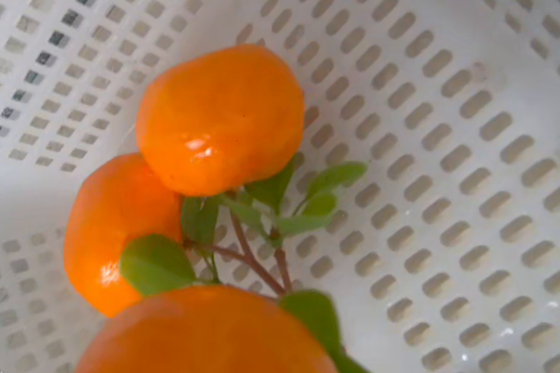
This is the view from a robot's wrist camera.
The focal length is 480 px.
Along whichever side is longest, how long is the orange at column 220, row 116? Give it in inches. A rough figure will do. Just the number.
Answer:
2
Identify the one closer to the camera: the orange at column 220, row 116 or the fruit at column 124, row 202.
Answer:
orange
